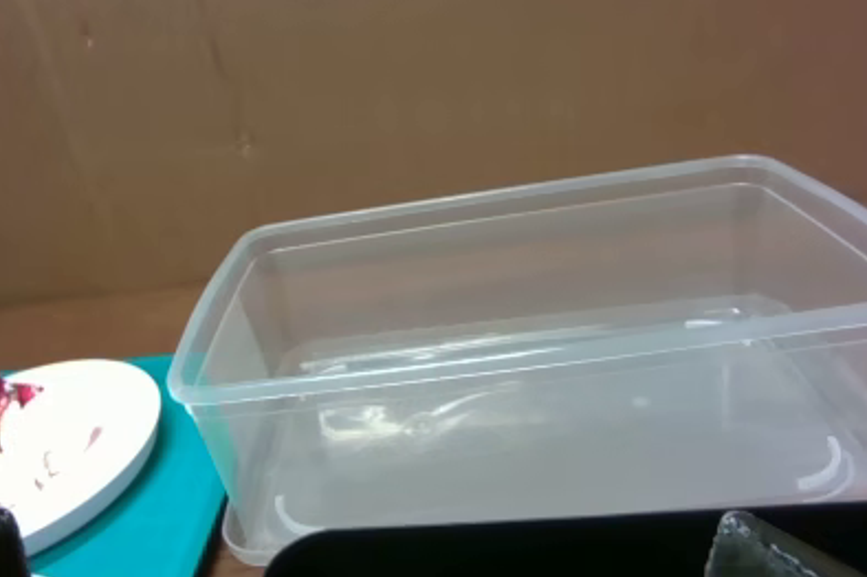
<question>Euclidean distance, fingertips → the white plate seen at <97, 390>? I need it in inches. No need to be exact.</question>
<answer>Approx. 17 inches.</answer>
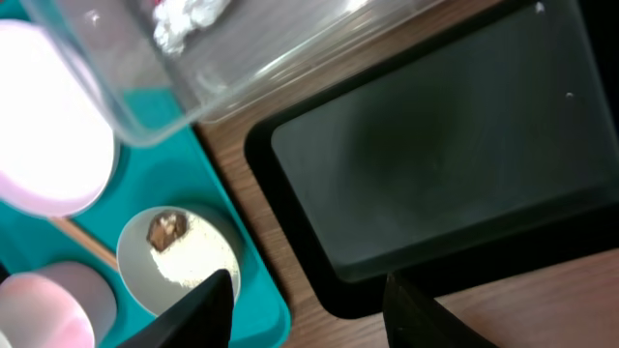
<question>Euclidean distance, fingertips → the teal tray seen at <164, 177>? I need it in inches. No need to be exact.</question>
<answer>Approx. 10 inches.</answer>
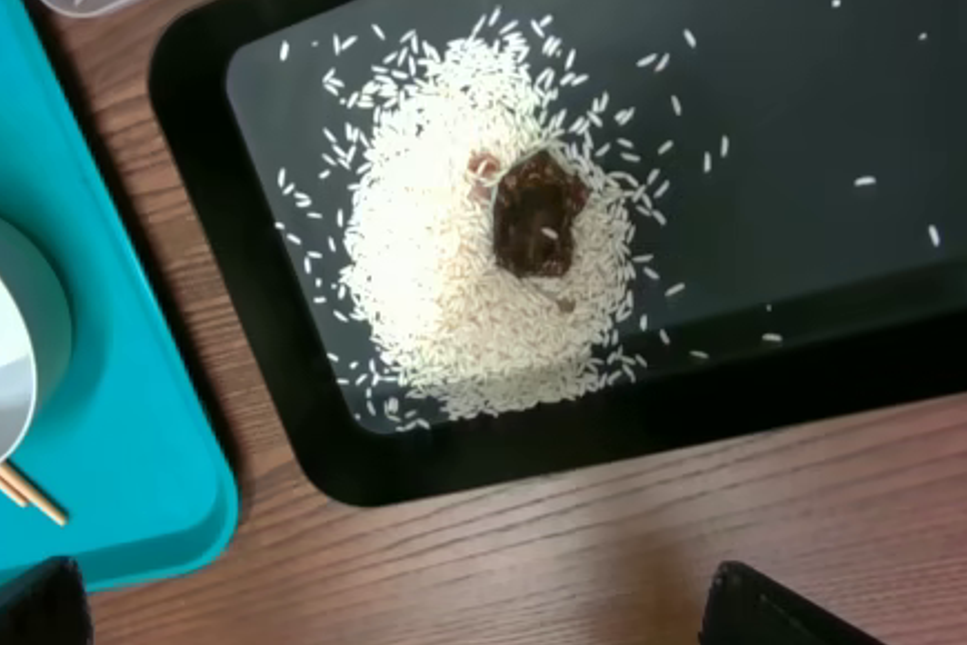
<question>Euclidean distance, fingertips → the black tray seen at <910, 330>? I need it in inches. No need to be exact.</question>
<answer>Approx. 10 inches.</answer>
